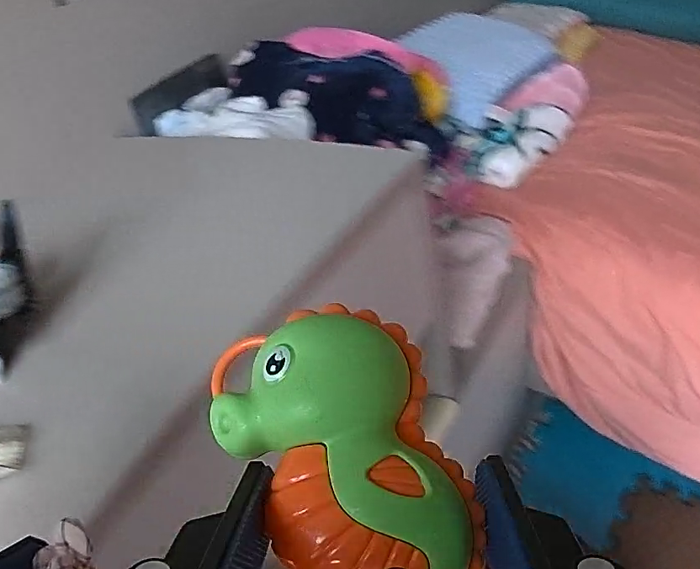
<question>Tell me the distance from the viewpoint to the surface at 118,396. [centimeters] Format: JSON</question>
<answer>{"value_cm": 27.7}</answer>
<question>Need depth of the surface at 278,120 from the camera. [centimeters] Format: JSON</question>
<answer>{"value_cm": 62.3}</answer>
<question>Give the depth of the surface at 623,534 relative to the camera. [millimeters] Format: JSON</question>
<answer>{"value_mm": 766}</answer>
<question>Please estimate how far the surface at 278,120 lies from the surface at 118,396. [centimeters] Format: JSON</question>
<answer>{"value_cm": 44.0}</answer>
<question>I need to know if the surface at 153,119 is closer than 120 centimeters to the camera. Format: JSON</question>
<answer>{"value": true}</answer>
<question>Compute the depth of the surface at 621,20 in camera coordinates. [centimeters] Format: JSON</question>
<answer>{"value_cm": 139.6}</answer>
